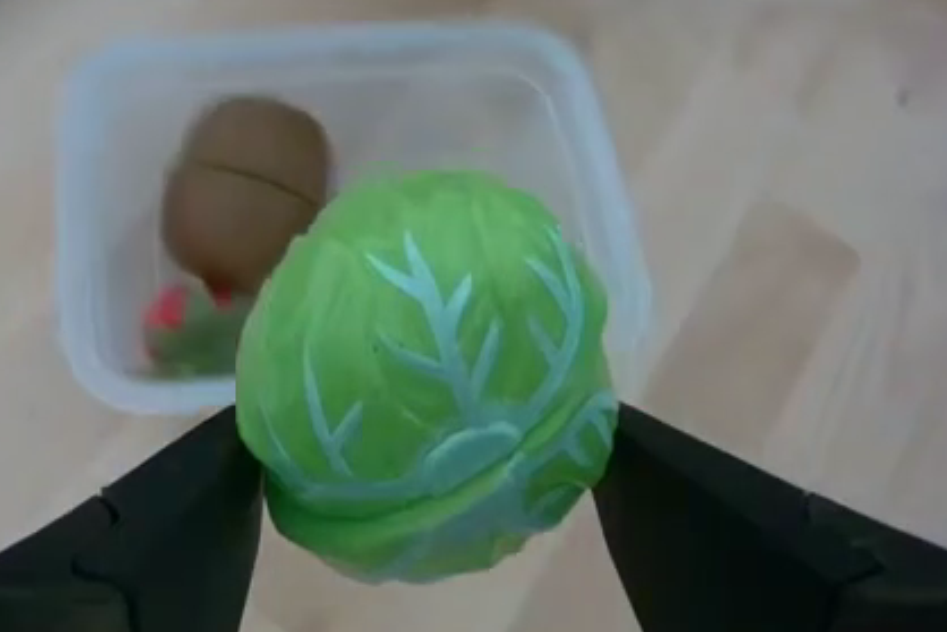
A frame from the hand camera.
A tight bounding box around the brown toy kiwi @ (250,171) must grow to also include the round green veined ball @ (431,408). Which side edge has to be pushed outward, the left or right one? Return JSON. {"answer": "right"}
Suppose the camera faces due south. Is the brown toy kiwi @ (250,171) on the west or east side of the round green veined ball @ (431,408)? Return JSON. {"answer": "east"}
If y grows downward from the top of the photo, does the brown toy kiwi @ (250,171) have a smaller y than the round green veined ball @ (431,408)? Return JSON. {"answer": "yes"}
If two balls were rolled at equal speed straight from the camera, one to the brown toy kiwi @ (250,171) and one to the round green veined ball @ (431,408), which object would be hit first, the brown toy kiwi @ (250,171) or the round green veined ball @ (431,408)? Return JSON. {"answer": "the round green veined ball"}
